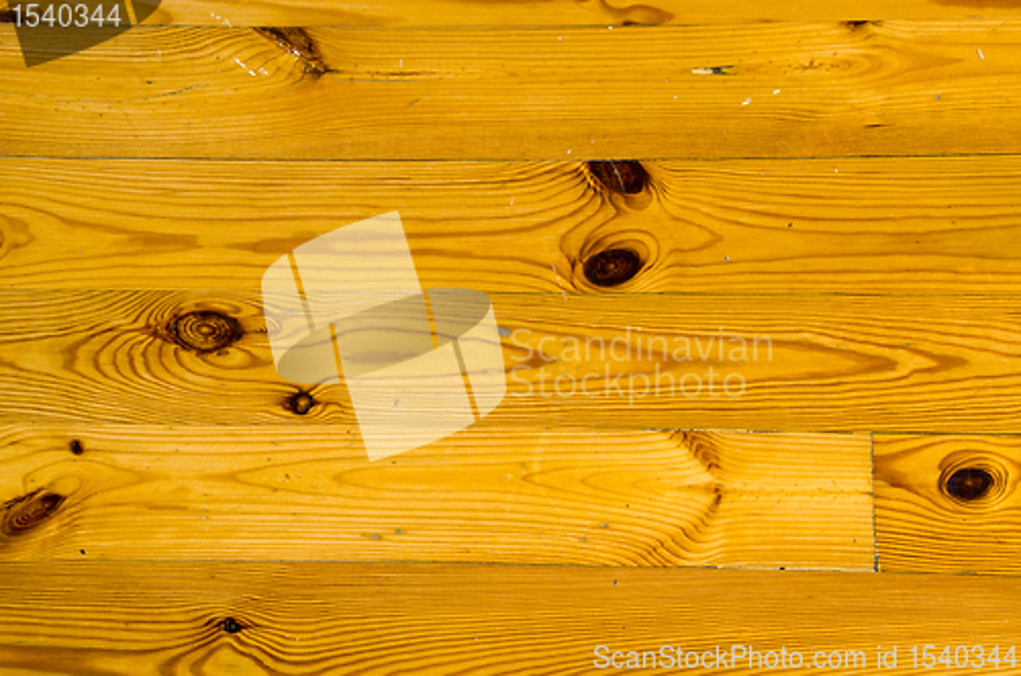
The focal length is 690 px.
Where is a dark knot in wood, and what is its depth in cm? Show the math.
Pixel: (205, 331)
Edge pixels: (166, 329), (241, 331)
Size in the image = sqrt((241 - 166)^2 + (331 - 329)^2) = 75 px
True size: about 5.2 cm
Depth = focal length * true size / size in the image = 690 * 5.2 / 75 = 47.8 cm
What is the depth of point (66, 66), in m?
0.48
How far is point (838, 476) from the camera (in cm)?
46.7
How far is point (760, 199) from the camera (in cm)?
46.7
